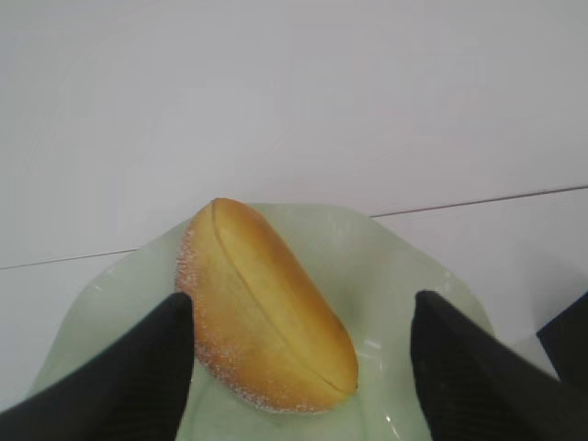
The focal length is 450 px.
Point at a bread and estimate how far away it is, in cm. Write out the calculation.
Position in the image: (272, 340)
Opposite edges: (189, 225), (318, 411)
Size in pixels = √((318 - 189)² + (411 - 225)²) = 226 px
True size ≈ 10.8 cm
Depth = focal length · true size / size in pixels = 450 · 10.8 / 226 = 21.5 cm
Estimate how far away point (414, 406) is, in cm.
24.1
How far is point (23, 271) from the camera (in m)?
0.290
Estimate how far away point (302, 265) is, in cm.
25.7
